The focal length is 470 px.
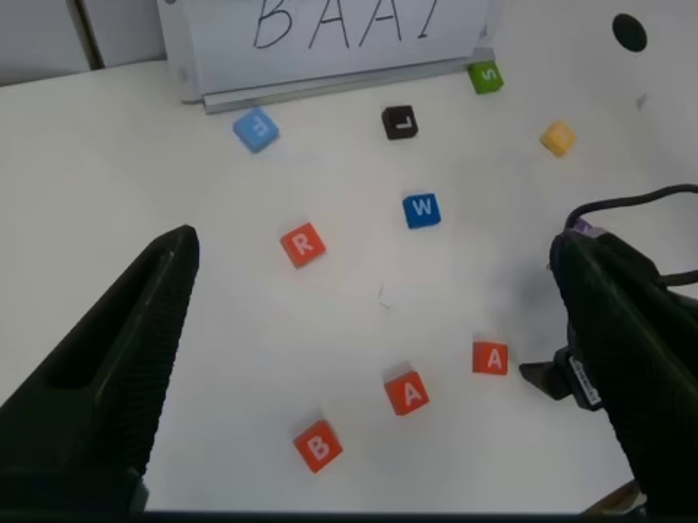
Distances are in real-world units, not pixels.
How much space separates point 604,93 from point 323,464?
55.5 cm

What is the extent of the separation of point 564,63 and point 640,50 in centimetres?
13.9

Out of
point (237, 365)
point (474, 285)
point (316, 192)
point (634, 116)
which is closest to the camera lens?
point (237, 365)

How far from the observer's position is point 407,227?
1.533ft

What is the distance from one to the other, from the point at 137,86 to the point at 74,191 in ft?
0.369

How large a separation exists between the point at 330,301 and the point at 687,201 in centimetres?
49.1

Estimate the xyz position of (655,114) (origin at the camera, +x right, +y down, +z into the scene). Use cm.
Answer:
(40.0, -19.3, 62.0)

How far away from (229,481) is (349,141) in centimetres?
32.7

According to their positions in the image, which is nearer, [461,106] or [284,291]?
[284,291]

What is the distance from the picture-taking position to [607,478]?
1.555ft

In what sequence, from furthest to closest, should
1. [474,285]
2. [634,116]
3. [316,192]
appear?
[634,116] → [474,285] → [316,192]

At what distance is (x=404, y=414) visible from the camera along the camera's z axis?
42.4 cm

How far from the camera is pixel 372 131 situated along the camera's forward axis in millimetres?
482

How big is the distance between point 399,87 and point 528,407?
0.354 m

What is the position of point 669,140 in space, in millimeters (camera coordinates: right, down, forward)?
(416, -158, 617)

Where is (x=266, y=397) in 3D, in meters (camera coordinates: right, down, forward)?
(-0.069, 0.114, 0.392)

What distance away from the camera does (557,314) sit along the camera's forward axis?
0.500 meters

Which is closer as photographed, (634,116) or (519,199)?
(519,199)

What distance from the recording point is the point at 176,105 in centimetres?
42.5

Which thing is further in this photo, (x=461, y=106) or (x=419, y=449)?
(x=461, y=106)

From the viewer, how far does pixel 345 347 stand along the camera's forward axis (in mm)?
422

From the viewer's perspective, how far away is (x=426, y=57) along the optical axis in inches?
19.36

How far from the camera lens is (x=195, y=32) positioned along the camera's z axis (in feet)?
1.224
